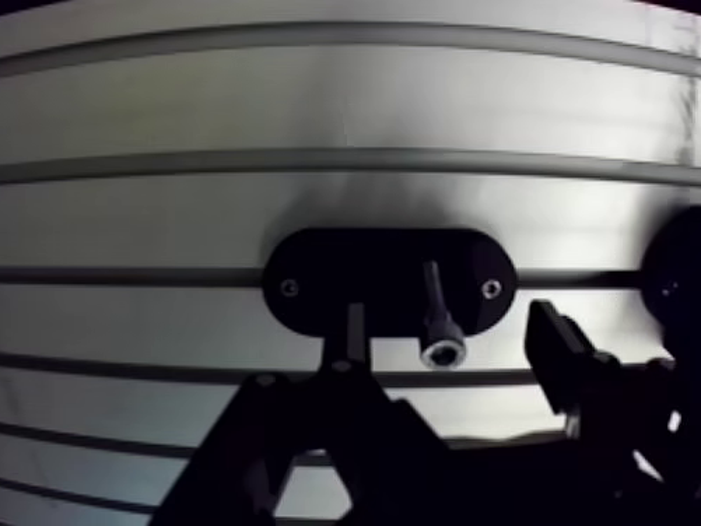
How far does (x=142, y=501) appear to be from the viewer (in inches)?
10.87

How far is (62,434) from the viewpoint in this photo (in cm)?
26.5

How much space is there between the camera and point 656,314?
219mm

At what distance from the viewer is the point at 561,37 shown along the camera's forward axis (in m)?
0.192

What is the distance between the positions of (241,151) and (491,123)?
101 millimetres

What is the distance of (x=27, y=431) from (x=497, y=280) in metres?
0.273

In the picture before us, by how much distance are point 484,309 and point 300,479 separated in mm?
135

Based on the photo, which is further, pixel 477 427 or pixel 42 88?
pixel 477 427

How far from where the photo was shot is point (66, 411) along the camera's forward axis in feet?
0.837

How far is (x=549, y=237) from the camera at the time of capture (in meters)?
0.217

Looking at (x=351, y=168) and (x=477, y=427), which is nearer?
(x=351, y=168)

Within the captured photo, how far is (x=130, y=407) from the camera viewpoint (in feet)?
0.826

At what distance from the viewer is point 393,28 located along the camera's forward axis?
194 millimetres

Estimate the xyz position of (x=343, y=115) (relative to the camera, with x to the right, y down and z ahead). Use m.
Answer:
(-0.003, -0.057, 0.201)

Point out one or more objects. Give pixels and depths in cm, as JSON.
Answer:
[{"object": "black oval holder", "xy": [325, 280], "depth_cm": 21.3}, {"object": "small screw", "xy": [288, 290], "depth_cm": 21.4}, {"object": "bolt", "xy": [434, 301], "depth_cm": 18.7}]

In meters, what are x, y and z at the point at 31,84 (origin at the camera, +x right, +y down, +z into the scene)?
(-0.140, -0.078, 0.196)

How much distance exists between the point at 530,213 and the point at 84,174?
193 mm

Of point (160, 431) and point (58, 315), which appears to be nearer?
point (58, 315)
